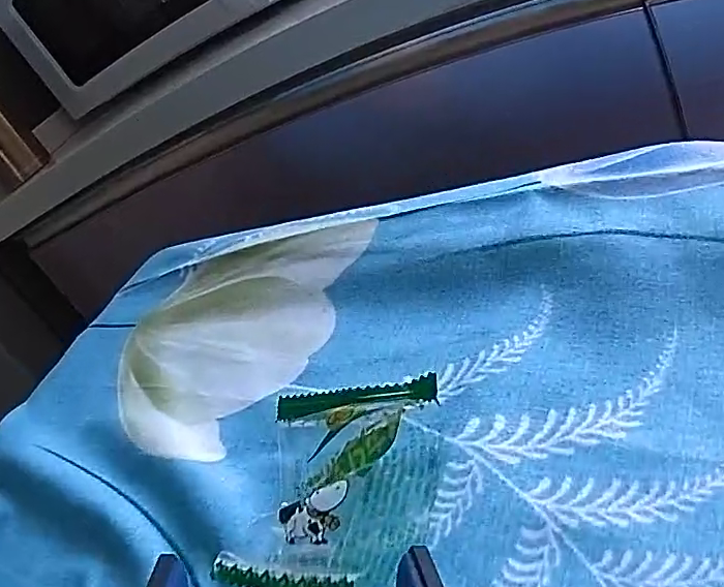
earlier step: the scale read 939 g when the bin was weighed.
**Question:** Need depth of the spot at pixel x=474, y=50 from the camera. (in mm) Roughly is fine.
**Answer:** 460 millimeters.

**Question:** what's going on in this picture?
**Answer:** a small clear wrapper with green ends and a cartoon cow on it is lying on blue patterned fabric, with the tips of a gripper at the bottom edge.

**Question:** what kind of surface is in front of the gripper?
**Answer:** blue fabric with a white leafy pattern

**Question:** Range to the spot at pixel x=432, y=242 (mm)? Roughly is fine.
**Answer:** 255 millimeters.

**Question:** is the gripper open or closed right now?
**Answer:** open

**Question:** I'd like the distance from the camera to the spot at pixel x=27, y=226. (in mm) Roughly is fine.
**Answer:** 684 millimeters.

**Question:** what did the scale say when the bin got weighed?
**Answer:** the scale read 939 g.

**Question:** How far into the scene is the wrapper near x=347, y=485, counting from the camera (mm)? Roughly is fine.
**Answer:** 187 millimeters.

